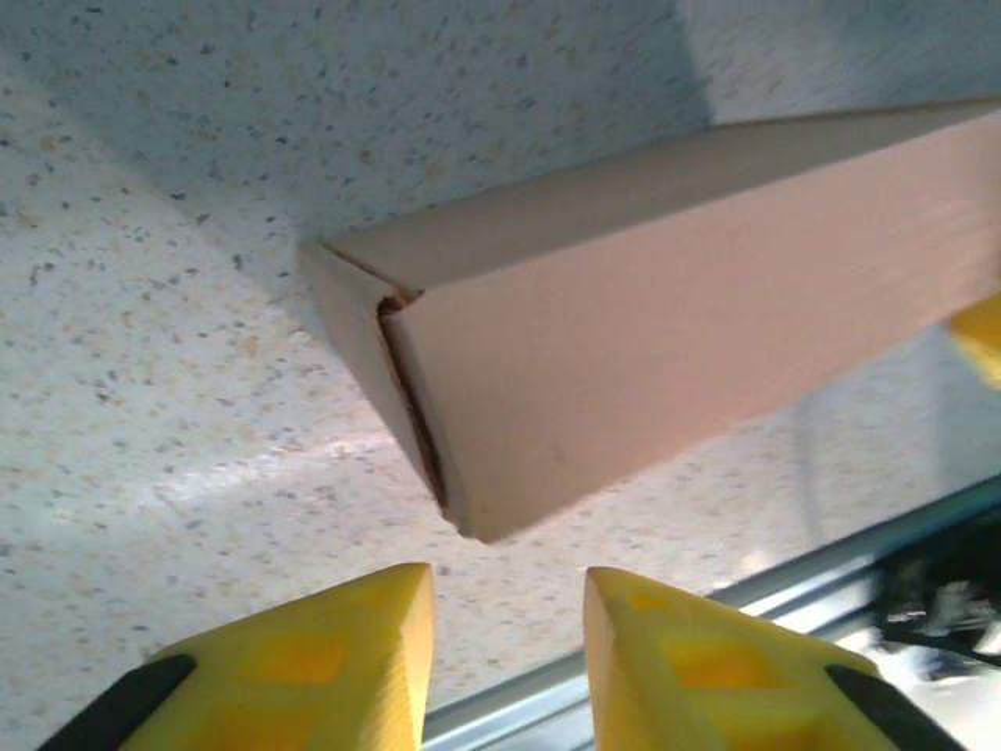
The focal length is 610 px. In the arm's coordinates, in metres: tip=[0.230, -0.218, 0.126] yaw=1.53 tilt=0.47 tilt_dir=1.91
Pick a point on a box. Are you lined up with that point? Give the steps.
Box: pixel (551, 332)
Where the gripper would land: (353, 383)
Error right in the image ≈ 0.011 m
Error up in the image ≈ 0.038 m
Image right, in the arm's axes = (cos(yaw), sin(yaw)) = (cos(1.53), sin(1.53)) = (0.041, 0.999)
Image up, in the arm's axes = (-sin(yaw), cos(yaw)) = (-0.999, 0.041)
Move = error right × image right + error up × image up = 0.011 × (0.041, 0.999) + 0.038 × (-0.999, 0.041) = (-0.038, 0.013) m
New position = tip + move = (0.230, -0.218) + (-0.038, 0.013) = (0.192, -0.205) m
Distance to move = √((-0.038)² + 0.013²) = 0.040 m
Lined up (within 0.02 m)? 0.040 ≥ 0.02, so no
